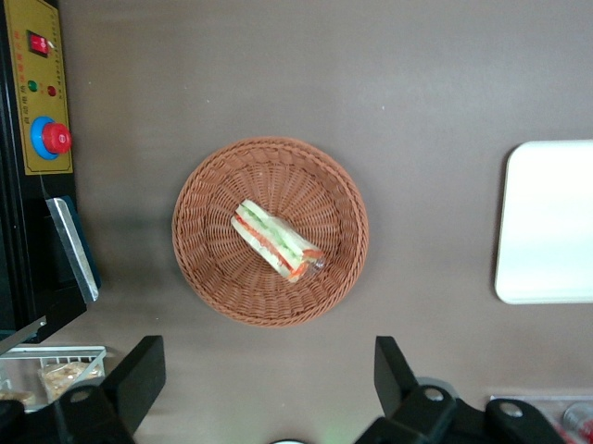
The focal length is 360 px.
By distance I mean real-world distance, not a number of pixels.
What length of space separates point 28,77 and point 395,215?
536 mm

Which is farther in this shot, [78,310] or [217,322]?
[217,322]

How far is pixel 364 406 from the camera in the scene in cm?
66.3

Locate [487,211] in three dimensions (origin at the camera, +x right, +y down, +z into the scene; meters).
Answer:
(0.306, -0.025, 0.580)

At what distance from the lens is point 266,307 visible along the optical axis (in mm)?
584

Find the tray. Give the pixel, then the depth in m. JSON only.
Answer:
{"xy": [547, 223], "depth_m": 0.580}

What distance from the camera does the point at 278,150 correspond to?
1.698ft

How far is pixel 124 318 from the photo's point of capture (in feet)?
2.057

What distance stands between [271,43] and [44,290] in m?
0.468

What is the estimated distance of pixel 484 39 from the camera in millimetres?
524

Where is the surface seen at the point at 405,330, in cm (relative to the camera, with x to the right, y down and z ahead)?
(18.6, 18.2, 62.8)

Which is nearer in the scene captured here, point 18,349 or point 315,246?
point 315,246

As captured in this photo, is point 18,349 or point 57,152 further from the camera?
point 18,349

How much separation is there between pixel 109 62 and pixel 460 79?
0.526 m

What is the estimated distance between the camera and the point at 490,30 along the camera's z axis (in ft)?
1.710

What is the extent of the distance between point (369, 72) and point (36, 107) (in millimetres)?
453

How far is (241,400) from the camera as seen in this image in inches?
26.09

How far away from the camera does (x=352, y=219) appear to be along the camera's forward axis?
0.541m
